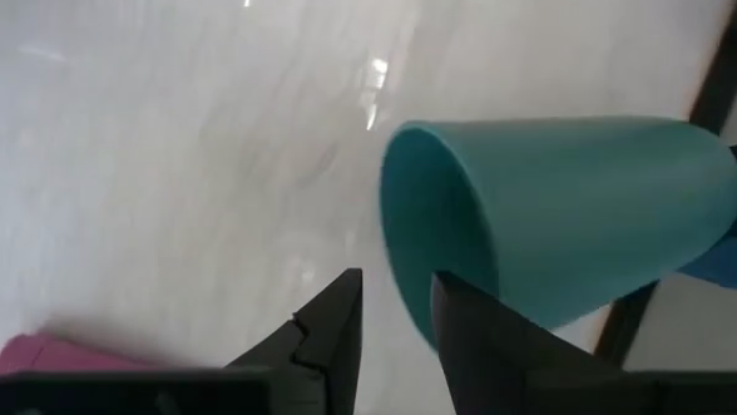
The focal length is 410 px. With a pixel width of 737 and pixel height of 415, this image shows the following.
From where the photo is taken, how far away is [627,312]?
0.253 meters

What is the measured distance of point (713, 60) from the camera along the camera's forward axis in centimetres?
22.0

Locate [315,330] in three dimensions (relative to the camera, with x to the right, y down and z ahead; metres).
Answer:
(-0.009, 0.021, 0.070)

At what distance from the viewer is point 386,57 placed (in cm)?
20.0

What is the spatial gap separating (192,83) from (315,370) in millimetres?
176

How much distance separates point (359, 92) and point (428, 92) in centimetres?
3.5

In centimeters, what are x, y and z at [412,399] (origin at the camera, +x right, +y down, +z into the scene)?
(2.7, 11.7, 24.5)

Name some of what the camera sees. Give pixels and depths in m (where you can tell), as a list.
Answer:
- pink cloth (58, 356): 0.193 m
- dark green cup (572, 212)

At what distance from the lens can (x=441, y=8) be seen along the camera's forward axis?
19.8 centimetres

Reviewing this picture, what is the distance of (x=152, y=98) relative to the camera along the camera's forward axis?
191 mm

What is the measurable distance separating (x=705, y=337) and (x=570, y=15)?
230 millimetres

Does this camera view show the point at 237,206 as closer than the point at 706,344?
Yes

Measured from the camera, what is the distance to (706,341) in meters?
0.271

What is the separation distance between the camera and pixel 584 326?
0.247 metres

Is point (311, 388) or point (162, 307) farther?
point (162, 307)

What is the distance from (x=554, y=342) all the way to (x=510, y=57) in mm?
177

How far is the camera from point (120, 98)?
0.189m

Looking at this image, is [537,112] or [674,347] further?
[674,347]
